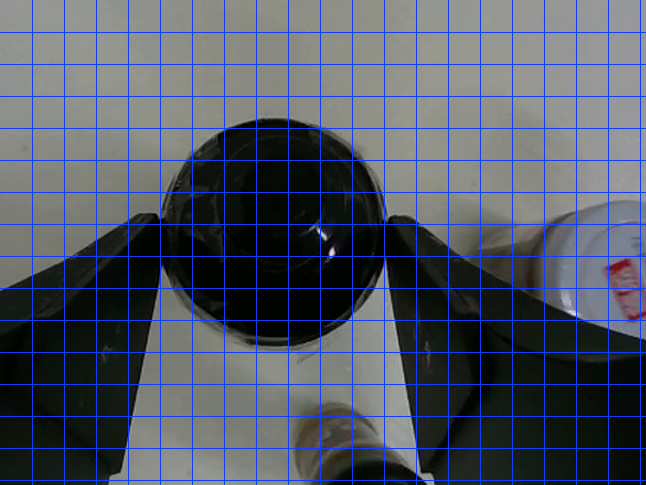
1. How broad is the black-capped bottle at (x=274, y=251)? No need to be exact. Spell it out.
Five centimetres.
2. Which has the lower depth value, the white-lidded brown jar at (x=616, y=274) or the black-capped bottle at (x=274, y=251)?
The black-capped bottle.
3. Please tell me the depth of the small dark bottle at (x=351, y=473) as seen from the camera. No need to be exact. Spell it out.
Eighteen centimetres.
